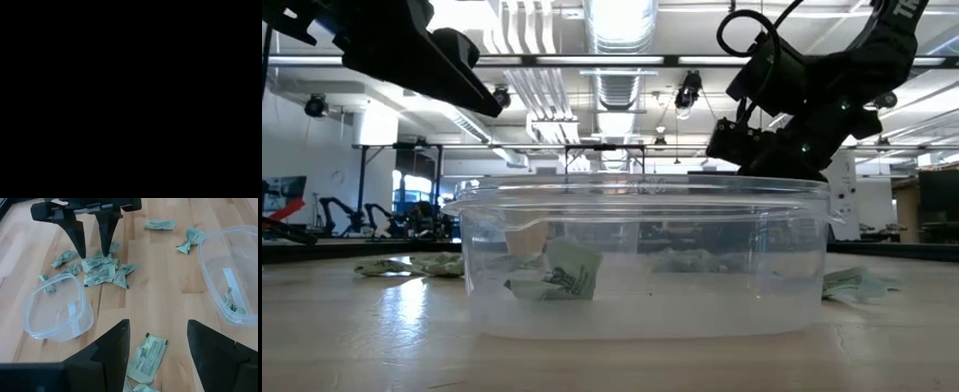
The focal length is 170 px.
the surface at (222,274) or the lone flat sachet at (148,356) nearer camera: lone flat sachet at (148,356)
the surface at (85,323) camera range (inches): 10.2
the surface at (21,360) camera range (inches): 10.7
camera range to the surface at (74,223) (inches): 12.6
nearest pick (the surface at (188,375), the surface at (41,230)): surface at (188,375)
